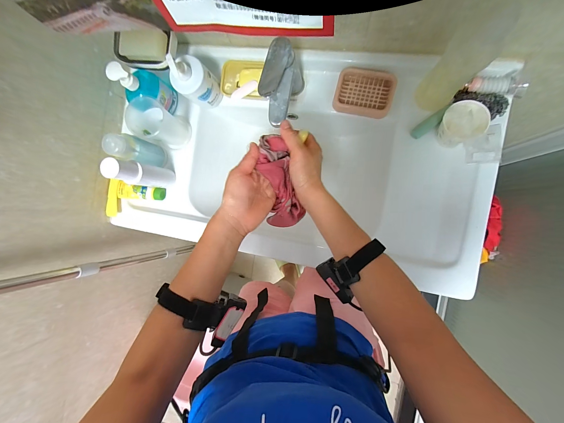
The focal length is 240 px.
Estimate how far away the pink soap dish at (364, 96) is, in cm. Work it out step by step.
Endpoints: (336, 87), (393, 97)
Actual span ≈ 12.8 cm
Span in the image = sqrt((393 - 336)^2 + (97 - 87)^2) = 58 px
Distance from the camera = focal length * actual span / span in the image = 240 * 12.8 / 58 = 53.0 cm
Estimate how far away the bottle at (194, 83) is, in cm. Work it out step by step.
Endpoints: (167, 54), (217, 105)
Actual span ≈ 16.2 cm
Span in the image = sqrt((217 - 167)^2 + (105 - 54)^2) = 71 px
Distance from the camera = focal length * actual span / span in the image = 240 * 16.2 / 71 = 54.8 cm
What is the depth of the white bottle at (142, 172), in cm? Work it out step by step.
Endpoints: (99, 167), (175, 180)
Actual span ≈ 17.7 cm
Span in the image = sqrt((175 - 99)^2 + (180 - 167)^2) = 77 px
Distance from the camera = focal length * actual span / span in the image = 240 * 17.7 / 77 = 55.2 cm
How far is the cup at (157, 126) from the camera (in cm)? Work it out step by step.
Endpoints: (126, 106), (186, 144)
Actual span ≈ 17.3 cm
Span in the image = sqrt((186 - 126)^2 + (144 - 106)^2) = 71 px
Distance from the camera = focal length * actual span / span in the image = 240 * 17.3 / 71 = 58.5 cm
